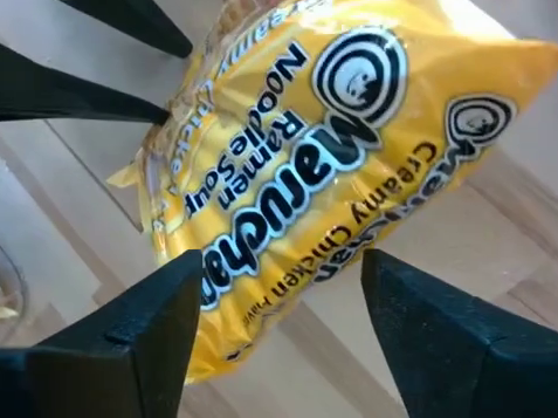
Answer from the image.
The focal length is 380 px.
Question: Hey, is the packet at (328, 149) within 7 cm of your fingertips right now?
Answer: yes

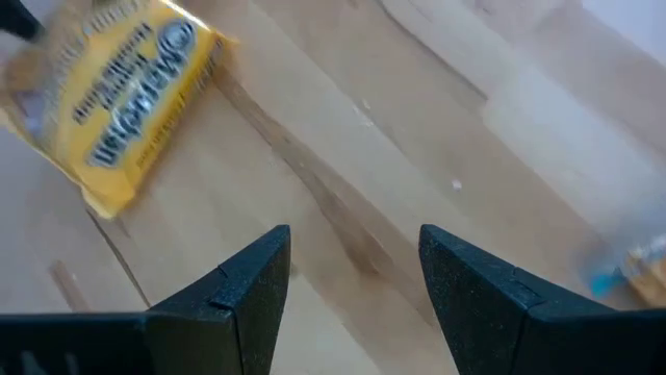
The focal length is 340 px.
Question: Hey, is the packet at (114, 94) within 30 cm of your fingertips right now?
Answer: yes

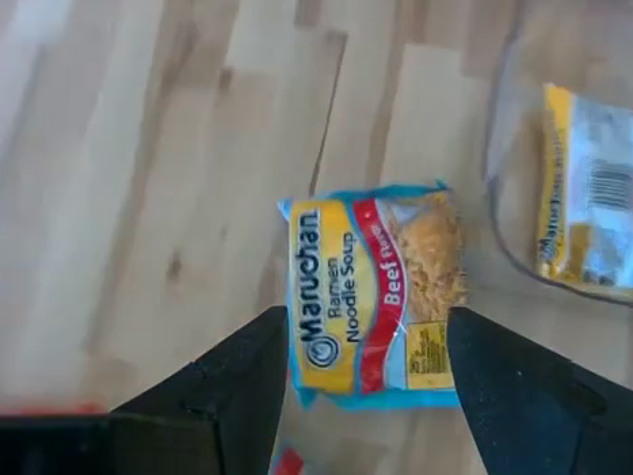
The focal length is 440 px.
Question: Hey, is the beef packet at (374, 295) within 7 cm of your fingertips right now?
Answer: no

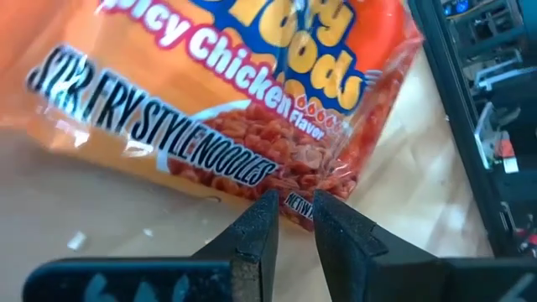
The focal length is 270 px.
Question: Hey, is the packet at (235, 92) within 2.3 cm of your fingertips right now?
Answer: no

